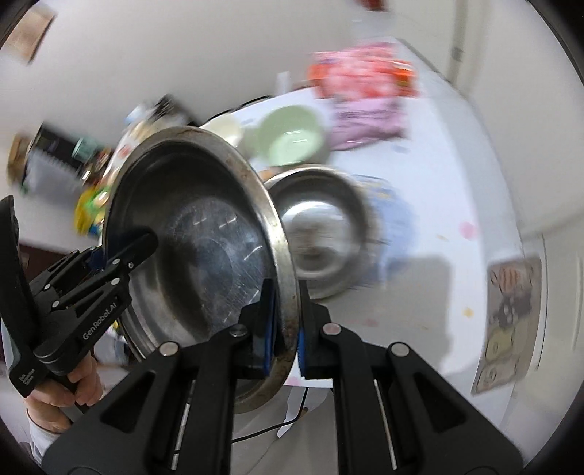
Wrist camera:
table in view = Yes
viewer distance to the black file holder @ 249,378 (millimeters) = Not found
